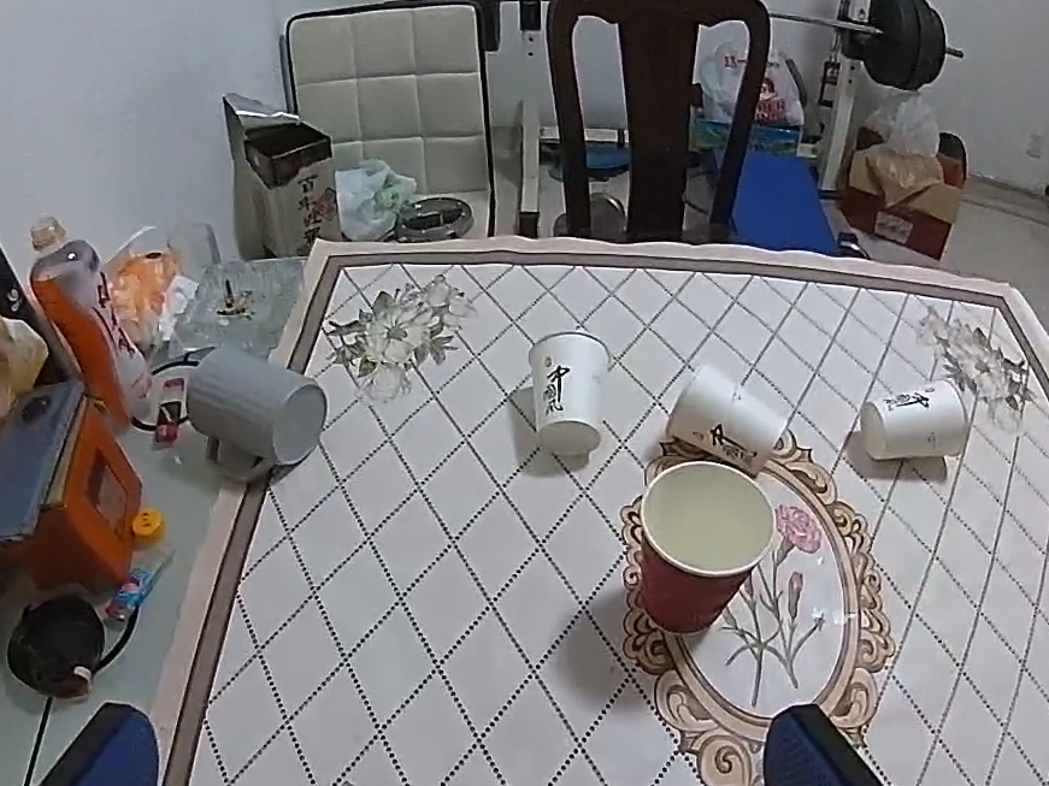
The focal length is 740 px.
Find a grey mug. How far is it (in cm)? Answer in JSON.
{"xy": [259, 412], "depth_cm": 58.1}
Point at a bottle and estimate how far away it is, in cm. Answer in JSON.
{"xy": [72, 287], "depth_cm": 55.9}
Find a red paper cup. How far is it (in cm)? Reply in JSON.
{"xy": [707, 526], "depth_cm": 44.2}
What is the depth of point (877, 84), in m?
1.746
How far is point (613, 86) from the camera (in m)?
2.173
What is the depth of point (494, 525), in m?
0.579
